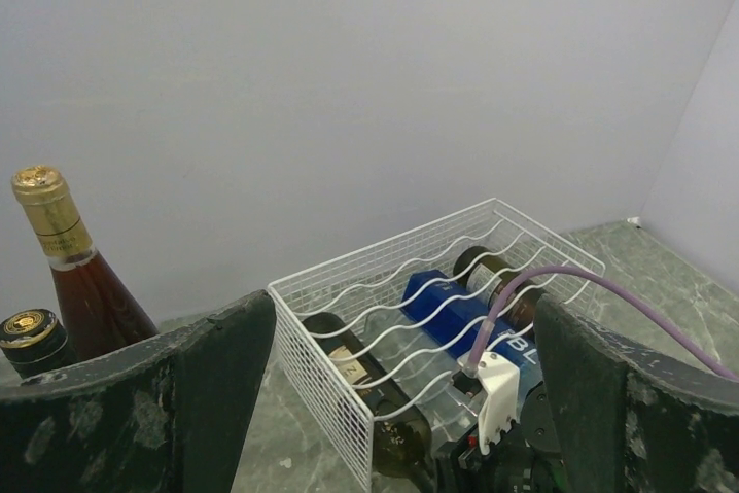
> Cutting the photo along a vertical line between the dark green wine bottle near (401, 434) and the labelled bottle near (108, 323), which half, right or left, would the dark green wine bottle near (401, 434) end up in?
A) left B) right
B
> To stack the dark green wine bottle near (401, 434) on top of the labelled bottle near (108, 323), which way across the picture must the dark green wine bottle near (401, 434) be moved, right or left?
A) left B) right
A
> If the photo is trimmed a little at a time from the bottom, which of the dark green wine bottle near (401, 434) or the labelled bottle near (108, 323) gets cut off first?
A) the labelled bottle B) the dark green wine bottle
B
